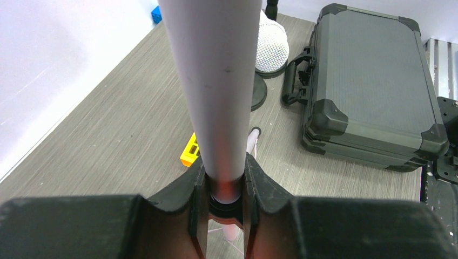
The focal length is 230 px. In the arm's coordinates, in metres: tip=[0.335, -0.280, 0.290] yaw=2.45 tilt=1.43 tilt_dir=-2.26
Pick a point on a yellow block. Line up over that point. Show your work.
Yellow block: at (189, 154)
Going straight down, the gripper lands at: (235, 230)
Error right in the image ~ -0.077 m
Error up in the image ~ 0.122 m
Image right, in the arm's axes = (cos(yaw), sin(yaw)) = (cos(2.45), sin(2.45)) = (-0.770, 0.638)
Image up, in the arm's axes = (-sin(yaw), cos(yaw)) = (-0.638, -0.770)
Move = error right * image right + error up * image up = -0.077 * (-0.770, 0.638) + 0.122 * (-0.638, -0.770) = (-0.019, -0.143) m
Goal = tip + move = (0.335, -0.280) + (-0.019, -0.143) = (0.316, -0.423) m
Length of the move = sqrt((-0.019)**2 + (-0.143)**2) = 0.144 m
Lined up to begin with (within 0.02 m)? 0.144 >= 0.02, so no
